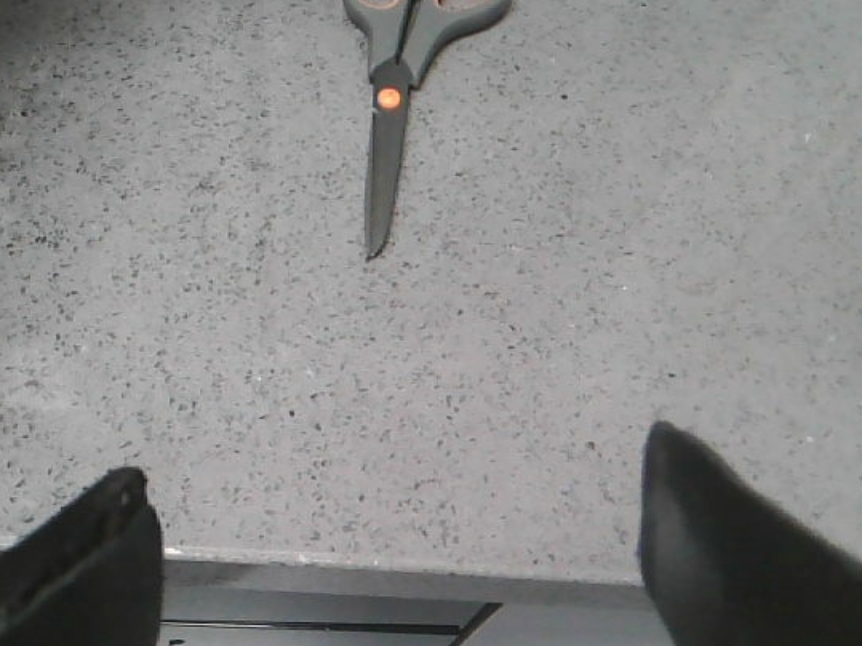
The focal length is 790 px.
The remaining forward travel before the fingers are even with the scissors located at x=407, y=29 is 296 mm.
